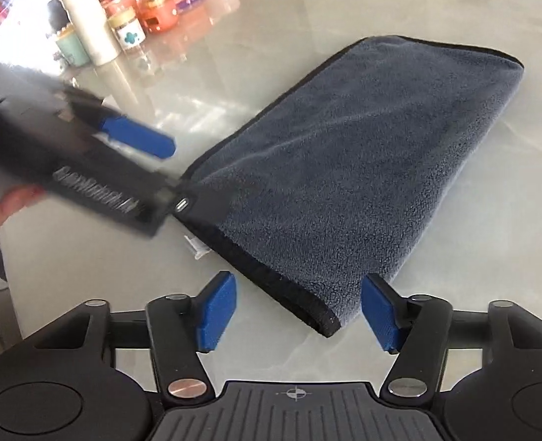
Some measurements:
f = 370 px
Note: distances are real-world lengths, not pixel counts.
Prompt: Quick check: how far is pixel [266, 16] from pixel [453, 20]?
Response: about 273 millimetres

Prompt: Quick check: how far is pixel [197, 379] from pixel [469, 240]?
Response: about 192 millimetres

Prompt: Quick check: how far is pixel [81, 63] from pixel [450, 255]?
Response: about 733 millimetres

Prompt: What's the camera depth reading for pixel [81, 63]?
Response: about 631 millimetres

